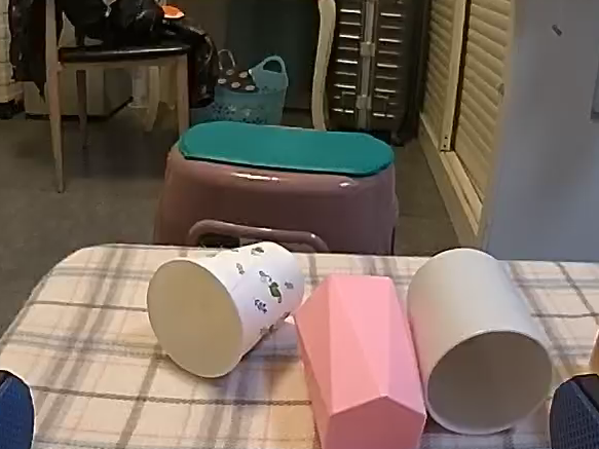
Cropping in from just one edge, from which edge, top or bottom, would the purple stool located at <276, 188> survive longer than the white printed cup located at <224, 320>?
(A) top
(B) bottom
B
If two balls were rolled at equal speed straight from the camera, one to the white printed cup located at <224, 320> and one to the purple stool located at <276, 188>, which object would be hit first, the white printed cup located at <224, 320> or the purple stool located at <276, 188>?
(A) the purple stool
(B) the white printed cup
B
In a NumPy image array indexed as img[row, col] with row 0 at the top, is the row index of the purple stool located at <276, 188> smaller than that of the white printed cup located at <224, 320>?
(A) no
(B) yes
B
Held up as a printed transparency and seen from its printed side, which side of the pink faceted cup located at <363, 383> would the white printed cup located at <224, 320> be on, right or left?
(A) left
(B) right
A
If the arm reached for the image centre instead of the plain white cup located at <477, 352>, which way would it be off from the plain white cup located at <477, 352>, left or right?
(A) left
(B) right
A
